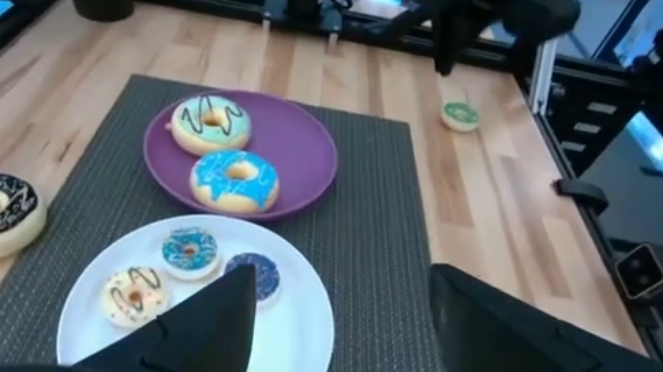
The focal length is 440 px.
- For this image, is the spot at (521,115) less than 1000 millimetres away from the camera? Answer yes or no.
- yes
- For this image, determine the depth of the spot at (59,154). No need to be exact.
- around 429 millimetres
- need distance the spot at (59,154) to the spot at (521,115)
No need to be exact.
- around 614 millimetres
